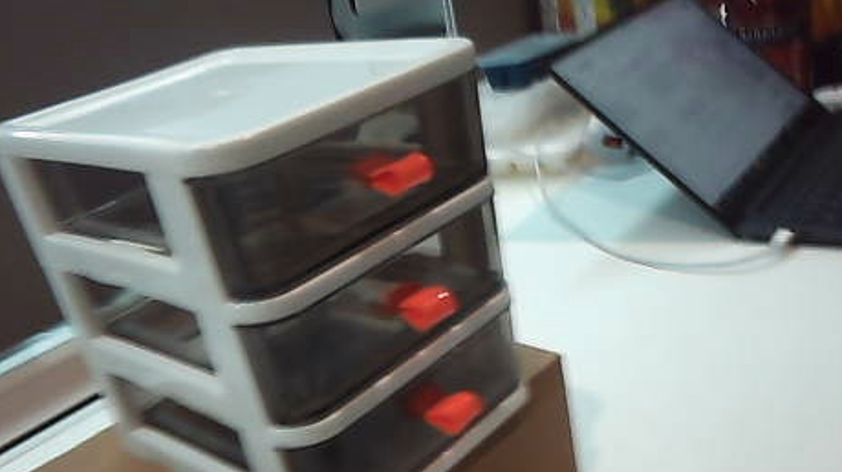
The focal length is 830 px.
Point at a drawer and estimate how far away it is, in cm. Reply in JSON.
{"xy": [284, 289], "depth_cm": 27.5}
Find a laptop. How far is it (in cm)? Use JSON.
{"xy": [777, 116], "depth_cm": 78.7}
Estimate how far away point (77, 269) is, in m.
0.345
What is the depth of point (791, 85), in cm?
83.9
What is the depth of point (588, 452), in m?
0.478
